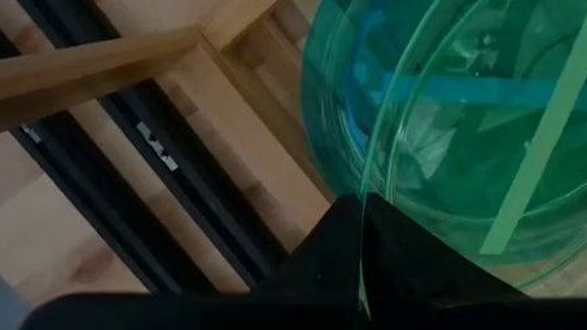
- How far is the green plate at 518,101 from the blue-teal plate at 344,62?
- 0.075 m
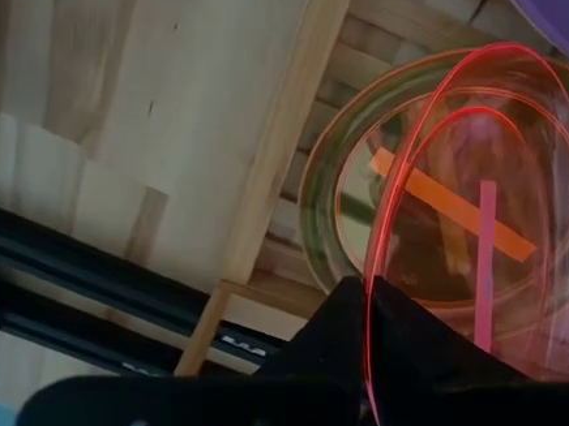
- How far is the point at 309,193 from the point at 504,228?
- 0.091 m
